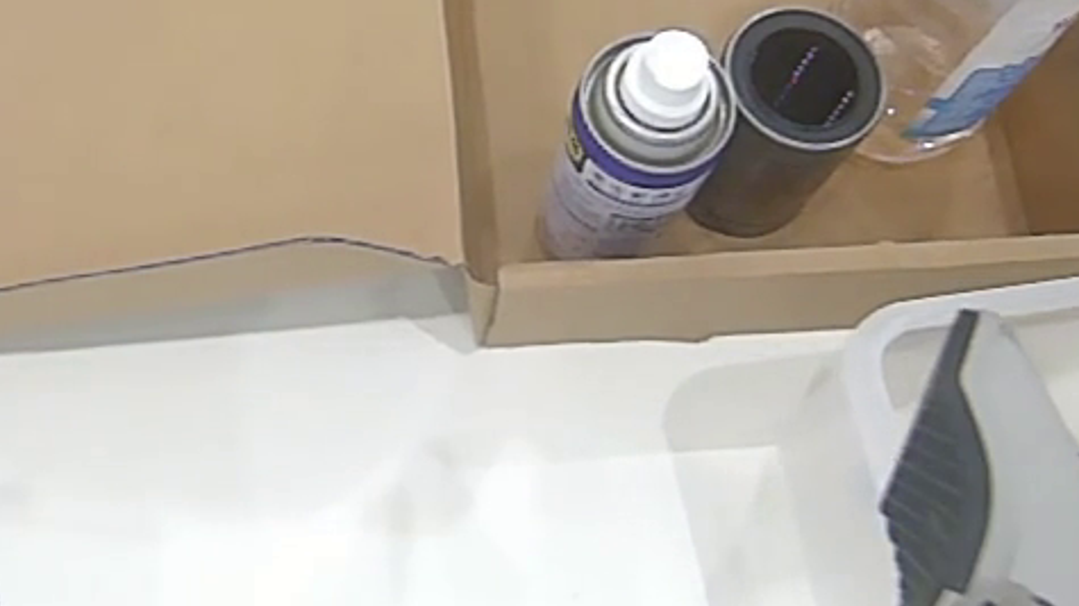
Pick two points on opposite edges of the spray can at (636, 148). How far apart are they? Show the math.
True span ≈ 4.0 cm
Endpoints: (569, 129), (708, 170)
Apparent span = √((708 - 569)² + (170 - 129)²) = 145 px
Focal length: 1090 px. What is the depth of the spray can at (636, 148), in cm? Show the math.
Distance = focal length × true span / apparent span = 1090 × 4.0 / 145 = 30.1 cm
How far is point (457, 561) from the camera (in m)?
0.35
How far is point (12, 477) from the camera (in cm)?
35.7
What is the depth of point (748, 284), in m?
0.32
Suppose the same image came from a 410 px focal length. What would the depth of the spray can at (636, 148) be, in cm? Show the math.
Distance = focal length × true span / apparent span = 410 × 4.0 / 145 = 11.3 cm
